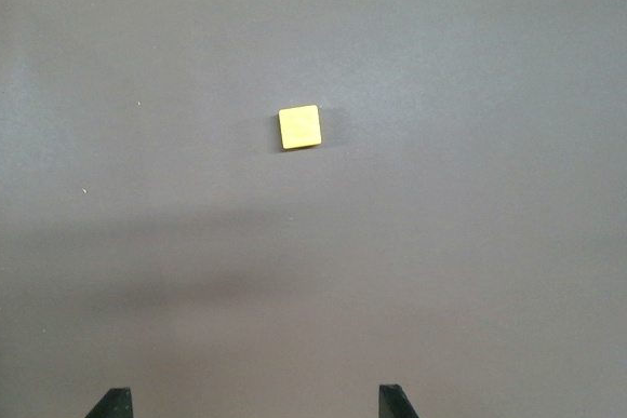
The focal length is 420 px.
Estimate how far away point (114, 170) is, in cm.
60.5
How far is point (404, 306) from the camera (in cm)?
64.0
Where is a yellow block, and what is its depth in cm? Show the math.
Location: (298, 122)
Edge pixels: (297, 107), (303, 146)
Apparent size = sqrt((303 - 297)^2 + (146 - 107)^2) = 39 px
Real size ≈ 5.0 cm
Distance from the camera = focal length * real size / apparent size = 420 * 5.0 / 39 = 53.8 cm
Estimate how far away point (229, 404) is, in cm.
68.3
